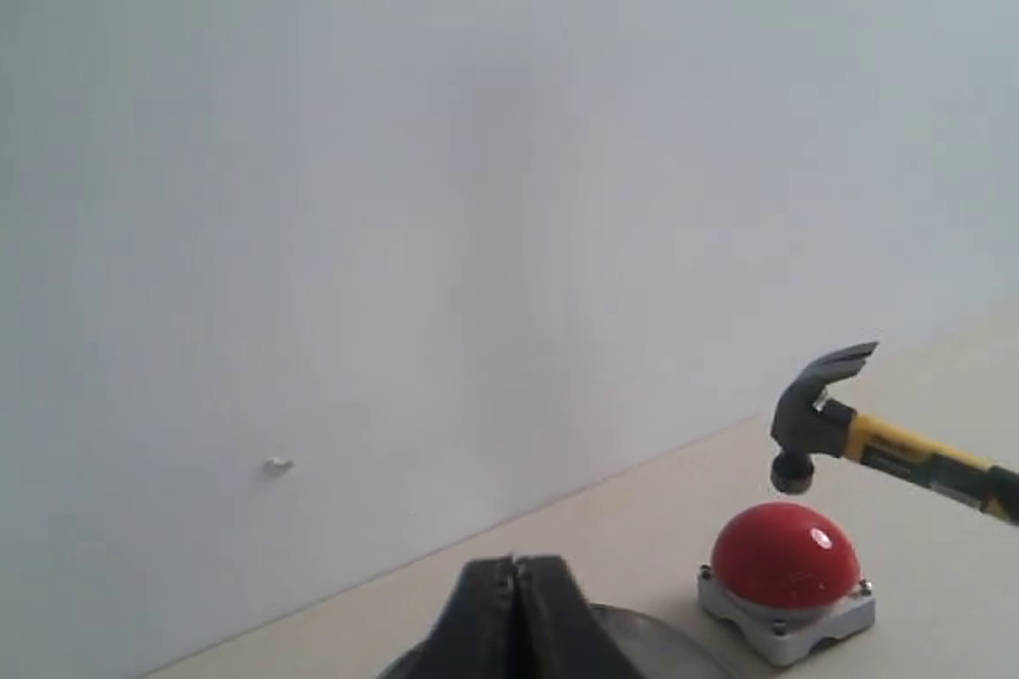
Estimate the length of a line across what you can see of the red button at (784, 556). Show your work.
Actual span ~ 8.8 cm
Edges: (711, 556), (855, 556)
Span in pixels = 855 - 711 = 144 px
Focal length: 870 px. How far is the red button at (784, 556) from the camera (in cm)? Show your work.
Distance = focal length * actual span / span in pixels = 870 * 8.8 / 144 = 53.2 cm
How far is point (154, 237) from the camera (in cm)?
53.9
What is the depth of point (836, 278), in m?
0.810
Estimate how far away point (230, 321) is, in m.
0.577
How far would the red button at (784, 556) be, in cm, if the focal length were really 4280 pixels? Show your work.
Distance = focal length * actual span / span in pixels = 4280 * 8.8 / 144 = 261.6 cm
